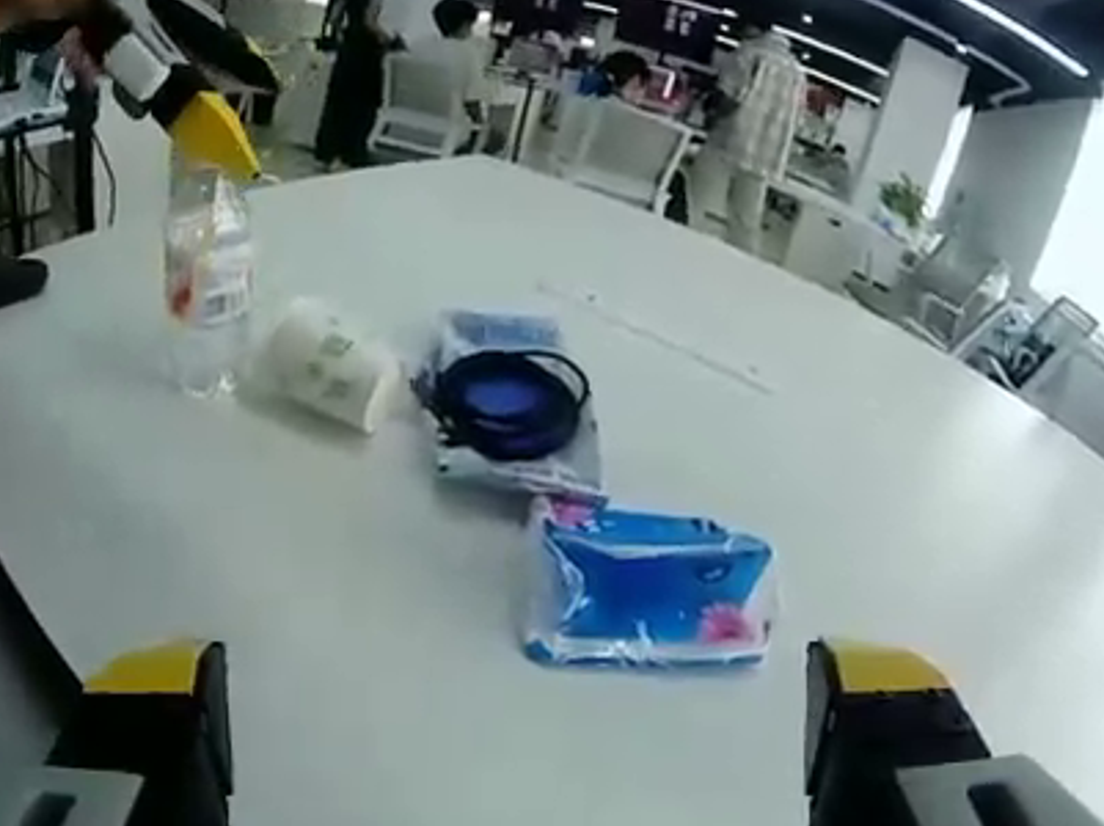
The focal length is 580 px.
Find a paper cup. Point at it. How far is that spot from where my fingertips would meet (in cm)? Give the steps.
Where the fingertips would meet: pixel (562, 634), depth ≈ 12.8 cm
Paper cup: pixel (317, 356), depth ≈ 34.1 cm
Ahead = object depth - fingertip depth = 34.1 - 12.8 = 21.3 cm
Right of the fingertips ≈ -13.2 cm
Down from the fingertips ≈ -8.1 cm
Distance = sqrt(ahead^2 + right^2 + down^2) = sqrt(21.3^2 + (-13.2)^2 + (-8.1)^2) = 26.3 cm
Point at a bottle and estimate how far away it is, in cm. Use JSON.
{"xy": [207, 246], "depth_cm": 30.1}
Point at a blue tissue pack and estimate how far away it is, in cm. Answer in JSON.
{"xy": [629, 587], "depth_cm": 27.0}
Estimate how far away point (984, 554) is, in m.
0.394
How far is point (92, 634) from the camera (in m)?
0.198
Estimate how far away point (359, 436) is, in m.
0.366
